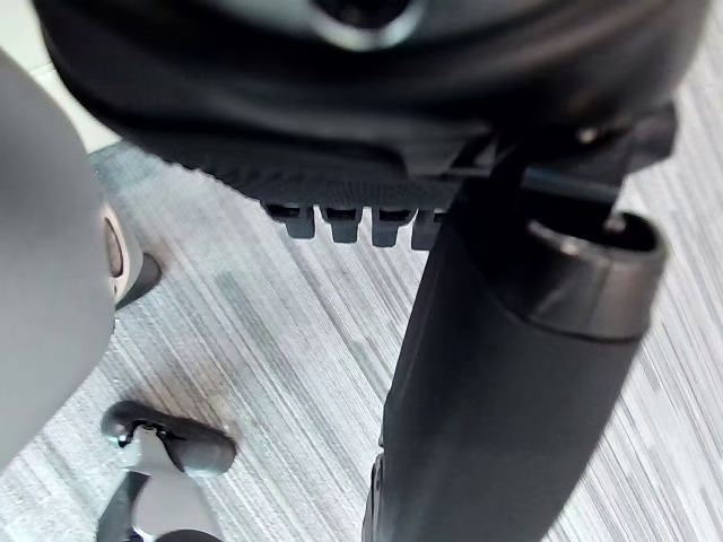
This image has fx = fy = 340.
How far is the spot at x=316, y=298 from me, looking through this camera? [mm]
602 mm
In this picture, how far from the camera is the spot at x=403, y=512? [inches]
2.4 in
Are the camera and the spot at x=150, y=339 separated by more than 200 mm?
Yes
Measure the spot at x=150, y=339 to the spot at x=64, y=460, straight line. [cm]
21.0 cm
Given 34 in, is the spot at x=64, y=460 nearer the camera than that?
Yes
